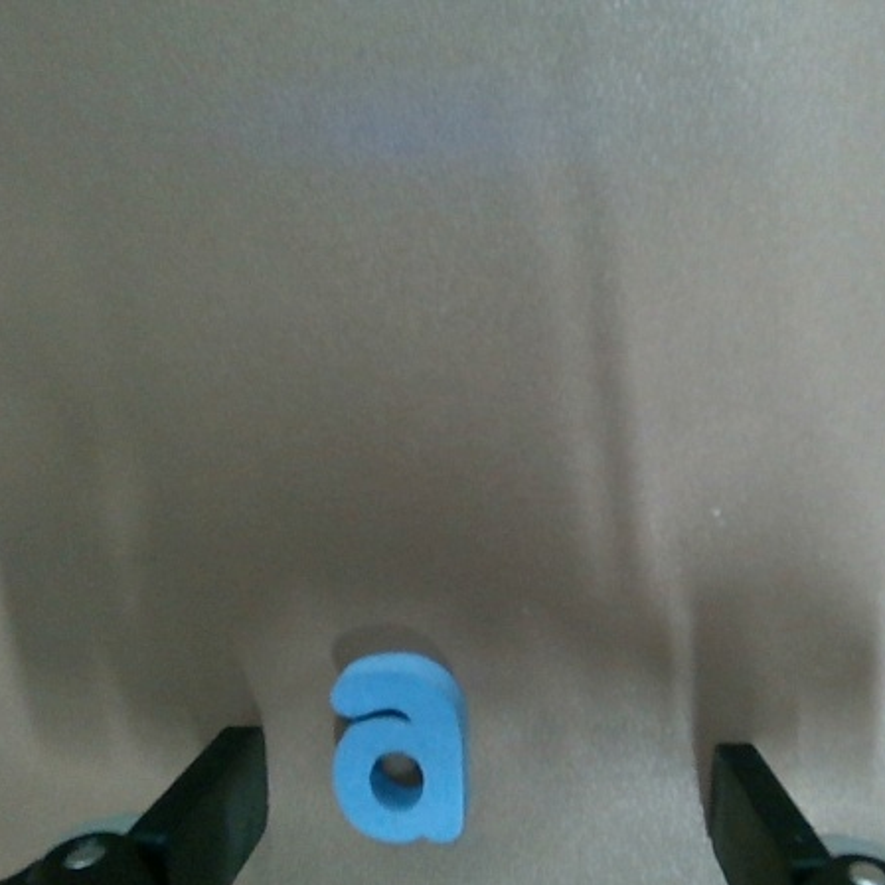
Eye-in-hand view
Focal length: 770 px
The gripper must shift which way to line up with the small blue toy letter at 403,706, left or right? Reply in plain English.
The lateral correction needed for the small blue toy letter at 403,706 is to the left.

